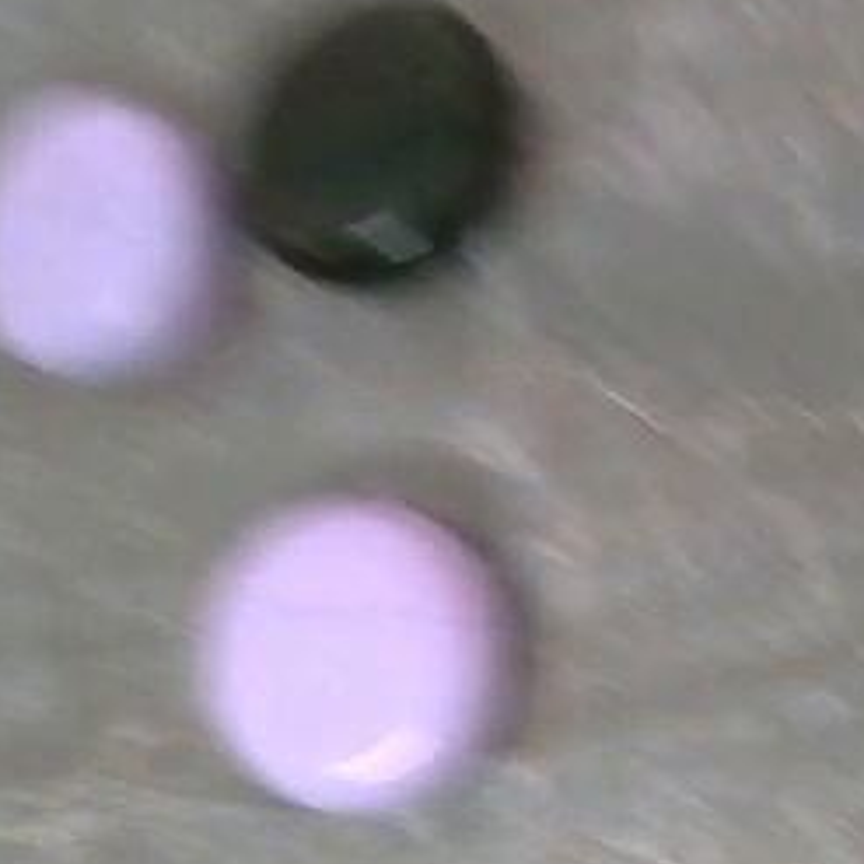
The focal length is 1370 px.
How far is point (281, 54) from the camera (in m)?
0.223
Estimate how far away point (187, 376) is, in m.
0.246
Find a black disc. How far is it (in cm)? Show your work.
Location: (379, 155)
Opposite edges: (250, 141), (515, 141)
Size in pixels = 515 - 250 = 265 px
Actual size ≈ 4.4 cm
Distance = focal length * actual size / size in pixels = 1370 * 4.4 / 265 = 22.7 cm
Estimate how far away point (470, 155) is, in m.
0.211
